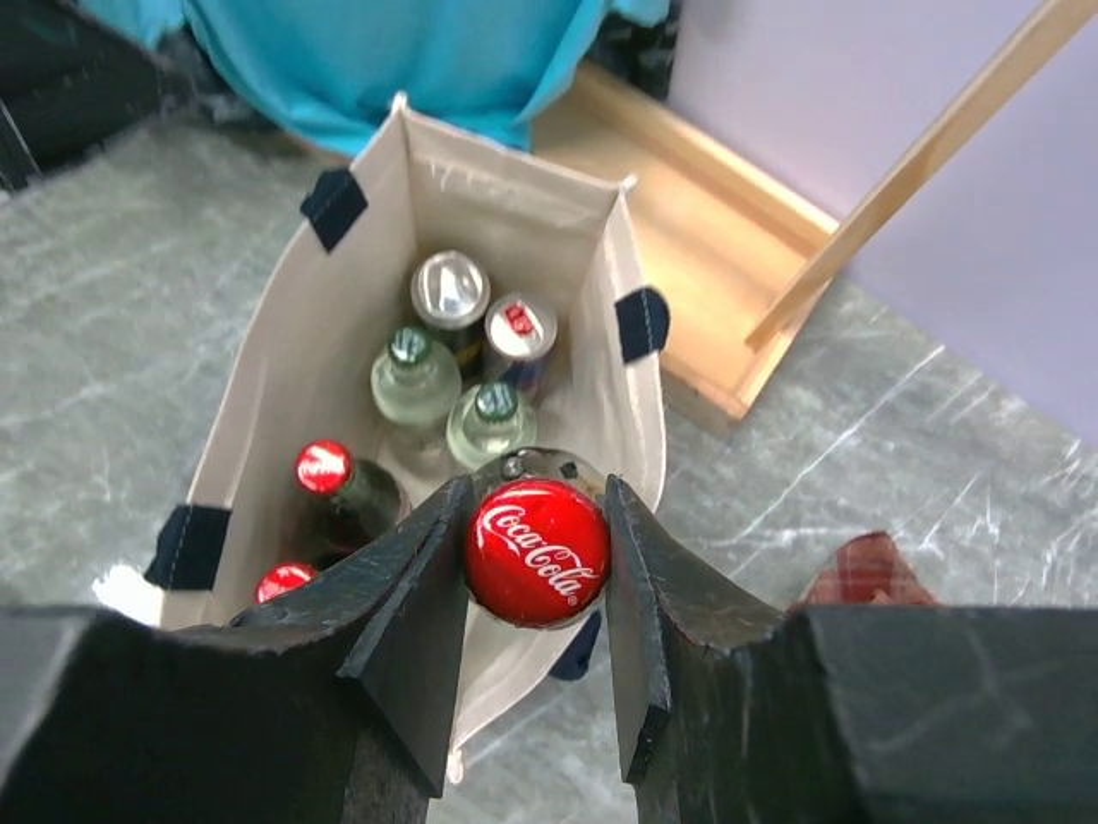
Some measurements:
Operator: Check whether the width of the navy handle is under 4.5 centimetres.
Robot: Yes.
